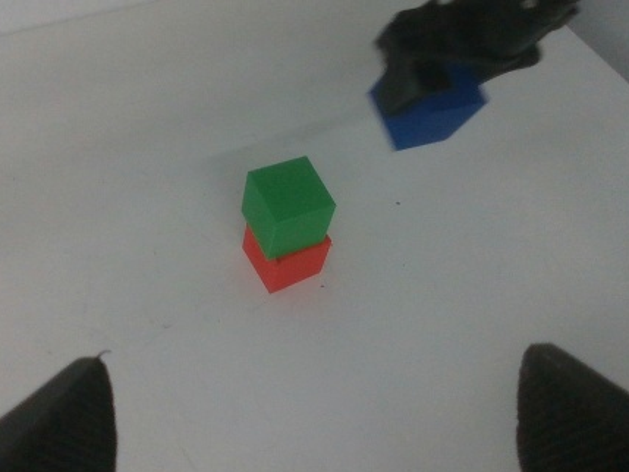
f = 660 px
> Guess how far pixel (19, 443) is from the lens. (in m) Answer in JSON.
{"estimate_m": 0.085}
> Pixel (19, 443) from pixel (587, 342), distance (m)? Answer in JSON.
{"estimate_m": 0.542}
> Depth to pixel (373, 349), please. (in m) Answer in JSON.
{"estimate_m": 0.522}
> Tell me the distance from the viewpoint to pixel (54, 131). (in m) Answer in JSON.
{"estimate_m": 0.596}
